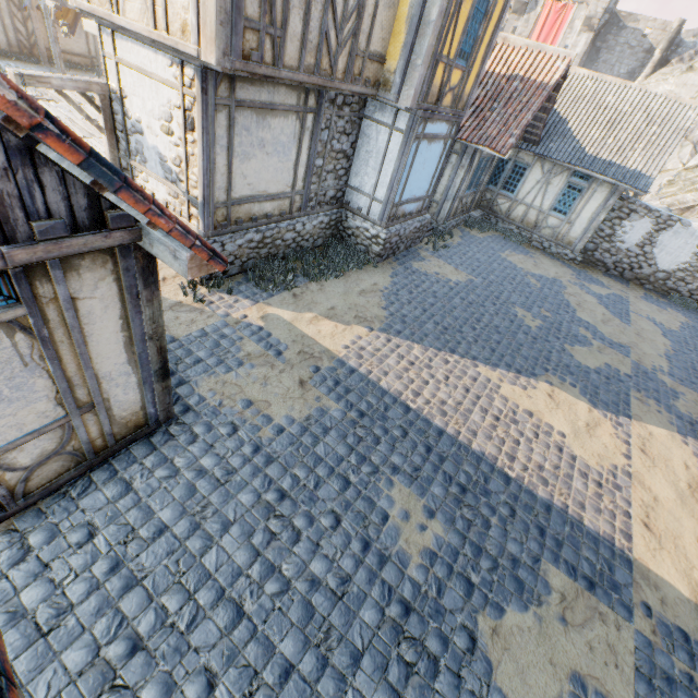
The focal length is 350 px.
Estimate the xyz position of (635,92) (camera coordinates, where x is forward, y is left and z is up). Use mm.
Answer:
(14047, -11523, 10338)

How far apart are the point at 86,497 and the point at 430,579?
429cm

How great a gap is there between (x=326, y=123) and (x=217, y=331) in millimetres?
5674

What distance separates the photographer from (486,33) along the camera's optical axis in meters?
9.20

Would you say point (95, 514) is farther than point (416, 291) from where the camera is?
No

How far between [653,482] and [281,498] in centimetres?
704

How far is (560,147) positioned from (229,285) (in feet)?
49.2

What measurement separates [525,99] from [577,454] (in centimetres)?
1168

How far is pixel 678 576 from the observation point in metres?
5.30

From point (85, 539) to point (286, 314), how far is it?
5.06 m

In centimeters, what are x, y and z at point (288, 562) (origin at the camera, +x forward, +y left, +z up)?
(415, 72, -253)

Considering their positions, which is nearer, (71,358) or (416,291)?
(71,358)

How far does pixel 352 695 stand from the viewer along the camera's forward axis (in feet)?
11.3

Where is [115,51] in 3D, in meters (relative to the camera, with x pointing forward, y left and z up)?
(6.50, 4.35, 5.53)

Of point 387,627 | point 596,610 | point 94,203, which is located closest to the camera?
point 94,203

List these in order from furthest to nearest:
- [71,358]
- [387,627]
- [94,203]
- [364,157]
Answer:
[364,157]
[387,627]
[71,358]
[94,203]

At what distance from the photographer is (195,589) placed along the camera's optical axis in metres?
3.74

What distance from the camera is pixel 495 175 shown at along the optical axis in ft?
53.6

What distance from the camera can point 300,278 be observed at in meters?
9.02

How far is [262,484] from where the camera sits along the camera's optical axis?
4.76 metres

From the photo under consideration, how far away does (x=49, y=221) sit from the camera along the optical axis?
241cm

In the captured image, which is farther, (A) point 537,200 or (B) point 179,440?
(A) point 537,200

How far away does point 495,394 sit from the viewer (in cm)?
748
